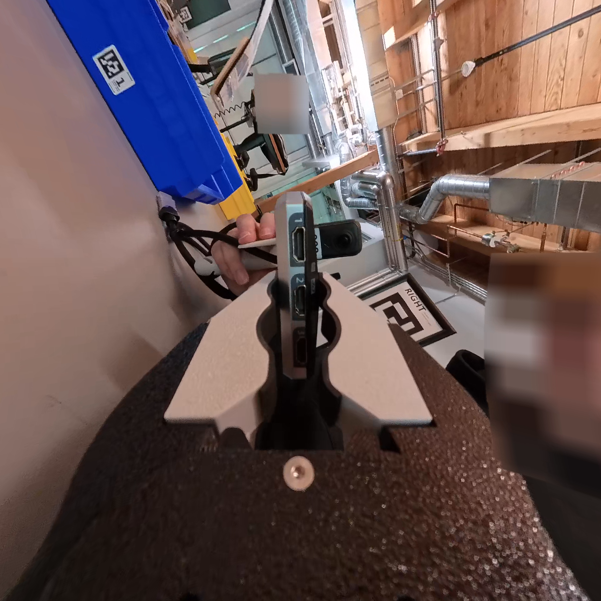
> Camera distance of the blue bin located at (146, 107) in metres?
0.31
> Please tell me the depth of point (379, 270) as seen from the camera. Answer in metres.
4.51
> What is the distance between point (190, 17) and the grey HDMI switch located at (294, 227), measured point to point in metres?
6.56
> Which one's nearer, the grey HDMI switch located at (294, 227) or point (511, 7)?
grey HDMI switch located at (294, 227)
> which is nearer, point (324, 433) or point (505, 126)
point (324, 433)
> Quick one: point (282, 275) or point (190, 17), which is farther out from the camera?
point (190, 17)
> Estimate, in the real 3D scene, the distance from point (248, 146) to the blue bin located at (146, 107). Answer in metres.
2.80
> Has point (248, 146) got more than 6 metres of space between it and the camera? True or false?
False.
